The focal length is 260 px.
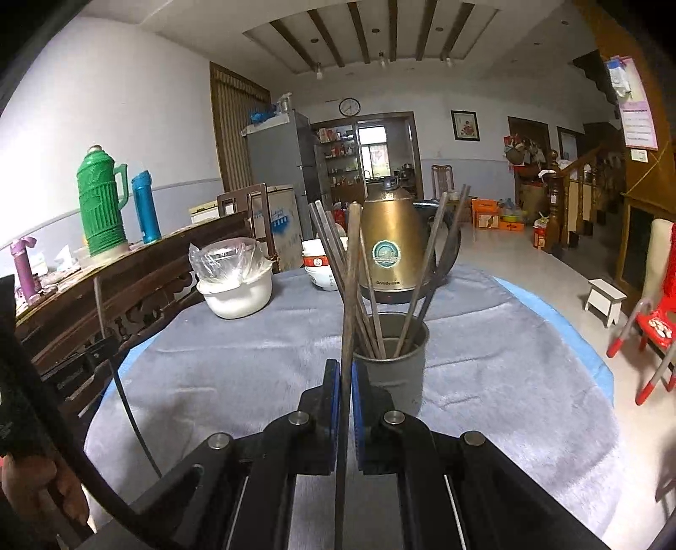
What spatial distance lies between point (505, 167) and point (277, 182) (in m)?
3.979

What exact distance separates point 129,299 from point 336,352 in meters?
0.495

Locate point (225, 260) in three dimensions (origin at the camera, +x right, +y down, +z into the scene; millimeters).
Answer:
(-232, -76, 479)

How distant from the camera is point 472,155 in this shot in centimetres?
366.2

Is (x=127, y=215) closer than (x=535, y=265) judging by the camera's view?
Yes

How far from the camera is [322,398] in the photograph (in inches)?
3.60

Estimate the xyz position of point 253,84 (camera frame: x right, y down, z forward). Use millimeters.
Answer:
(-1230, -2969, 2534)

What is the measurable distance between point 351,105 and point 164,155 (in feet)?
11.462

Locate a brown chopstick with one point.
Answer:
[350,270]

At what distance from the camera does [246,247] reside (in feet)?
1.641

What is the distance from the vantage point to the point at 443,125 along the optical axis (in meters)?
3.531

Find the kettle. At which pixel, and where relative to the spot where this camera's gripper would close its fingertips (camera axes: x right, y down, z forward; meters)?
(390, 253), offset (0.087, -0.117, 0.329)

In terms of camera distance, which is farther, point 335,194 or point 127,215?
point 335,194

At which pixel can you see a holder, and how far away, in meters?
(391, 380), 0.214 meters

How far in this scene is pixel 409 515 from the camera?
43mm

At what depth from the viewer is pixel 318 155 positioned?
11.602ft

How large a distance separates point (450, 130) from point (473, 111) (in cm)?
66.1

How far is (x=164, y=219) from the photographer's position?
1540mm

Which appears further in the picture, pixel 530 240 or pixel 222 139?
pixel 530 240

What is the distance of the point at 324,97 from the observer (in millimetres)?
3573
